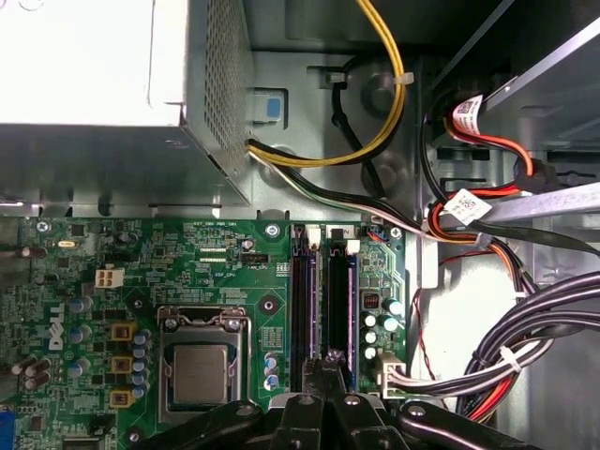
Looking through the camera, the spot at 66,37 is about 7.7 cm away.
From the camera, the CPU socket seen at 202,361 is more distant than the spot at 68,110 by 13.0 cm.
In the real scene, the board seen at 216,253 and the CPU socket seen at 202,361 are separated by 6.1 cm, point to point.
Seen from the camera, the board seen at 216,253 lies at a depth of 21.7 cm.
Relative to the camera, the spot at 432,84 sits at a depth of 22.9 cm.
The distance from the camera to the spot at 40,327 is 21.1 cm.
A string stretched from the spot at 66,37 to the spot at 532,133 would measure 21.2 cm.
